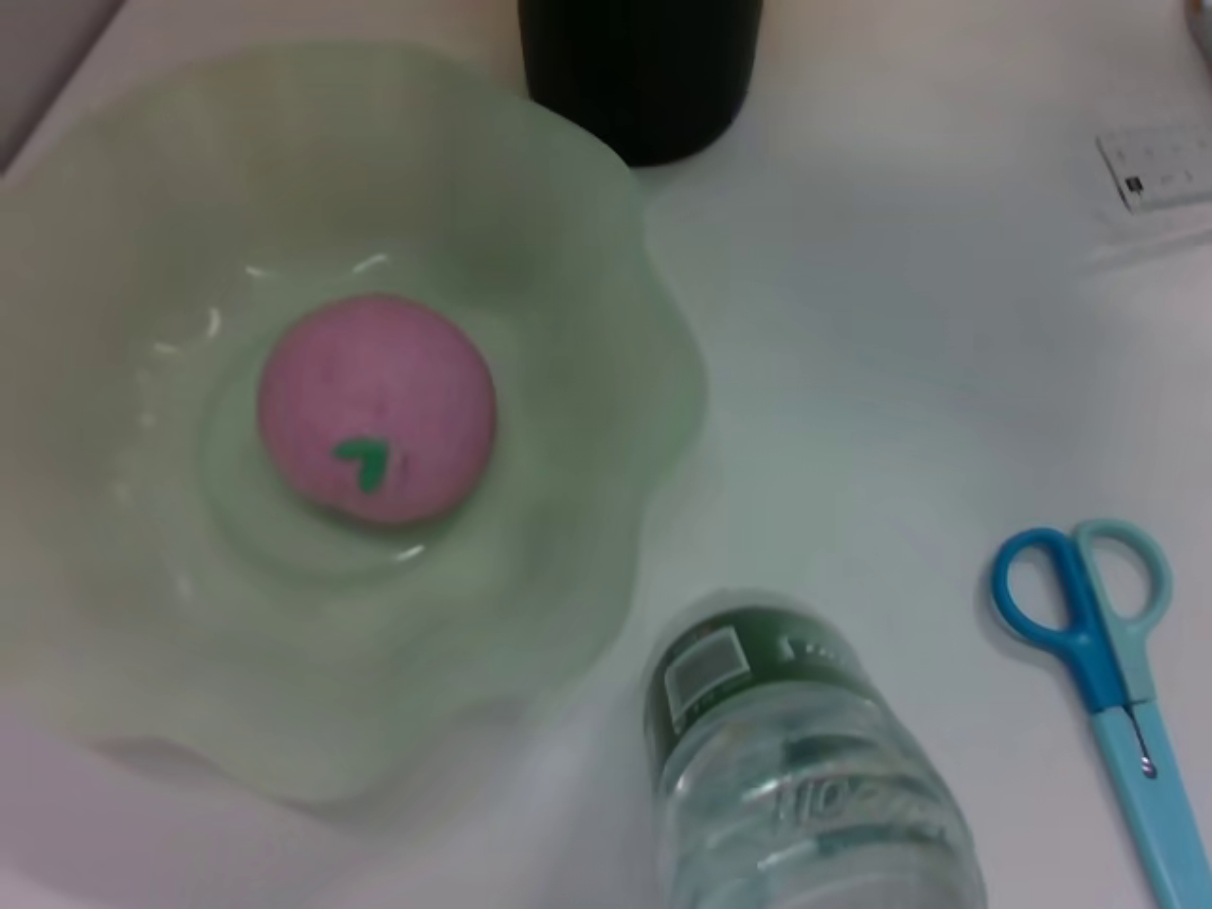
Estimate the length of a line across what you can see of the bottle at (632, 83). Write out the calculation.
True size ≈ 7.3 cm
Opposite edges: (529, 83), (747, 83)
Apparent size = 747 - 529 = 218 px
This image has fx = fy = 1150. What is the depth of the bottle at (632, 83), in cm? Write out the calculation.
Distance = focal length · true size / apparent size = 1150 · 7.3 / 218 = 38.5 cm
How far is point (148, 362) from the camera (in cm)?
37.1
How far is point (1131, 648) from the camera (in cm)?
33.5
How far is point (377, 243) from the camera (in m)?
0.386
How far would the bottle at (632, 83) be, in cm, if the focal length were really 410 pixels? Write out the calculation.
Distance = focal length · true size / apparent size = 410 · 7.3 / 218 = 13.7 cm
